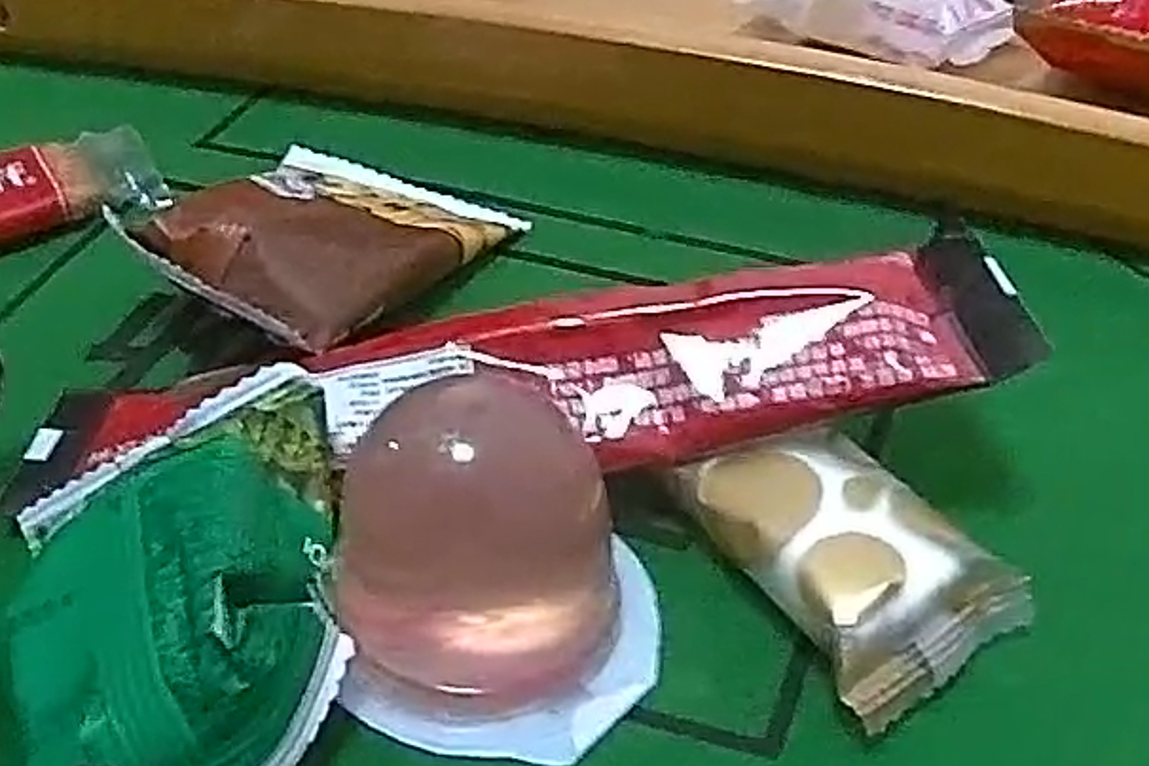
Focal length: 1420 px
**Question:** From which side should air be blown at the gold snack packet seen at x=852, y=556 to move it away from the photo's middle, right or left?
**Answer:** left

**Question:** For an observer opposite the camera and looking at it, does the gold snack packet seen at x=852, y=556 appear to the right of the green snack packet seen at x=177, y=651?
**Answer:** no

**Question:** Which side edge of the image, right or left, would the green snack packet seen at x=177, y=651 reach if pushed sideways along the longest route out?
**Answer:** right

